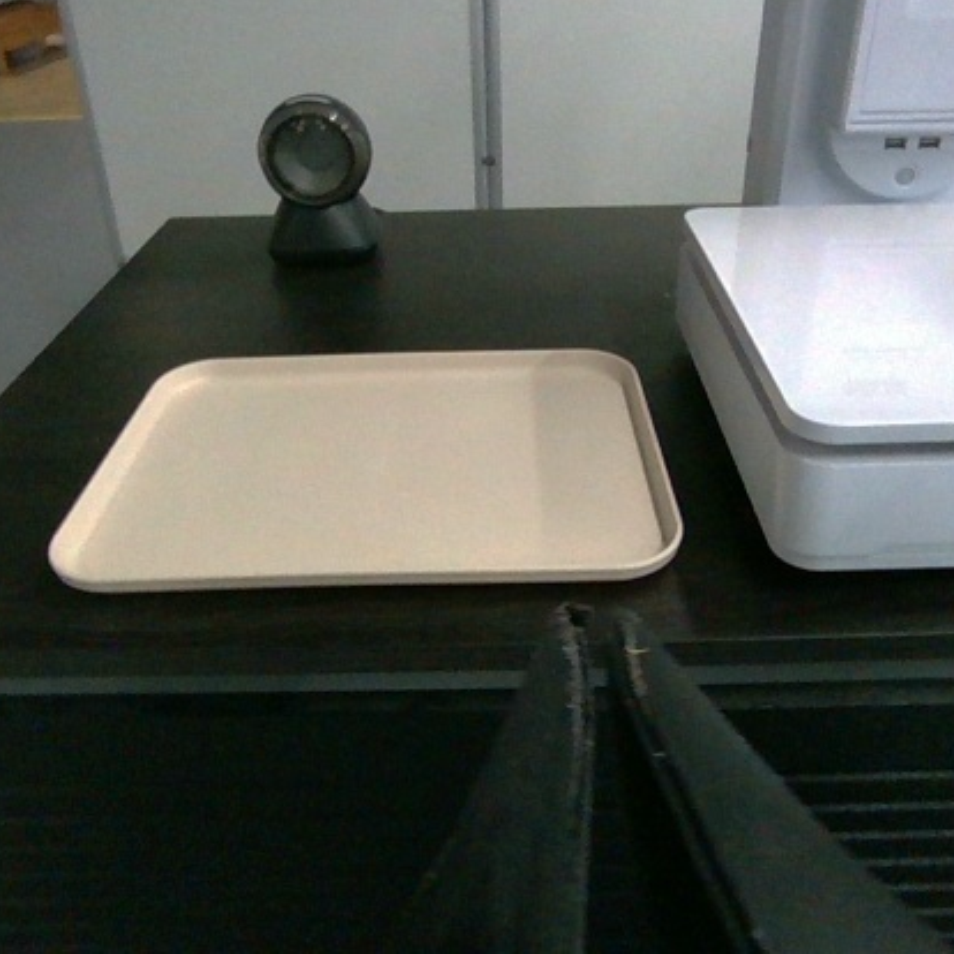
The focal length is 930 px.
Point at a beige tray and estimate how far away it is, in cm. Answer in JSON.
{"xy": [464, 468], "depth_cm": 51.4}
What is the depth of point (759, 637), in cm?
39.6
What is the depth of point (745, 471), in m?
0.452
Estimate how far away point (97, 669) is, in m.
0.406
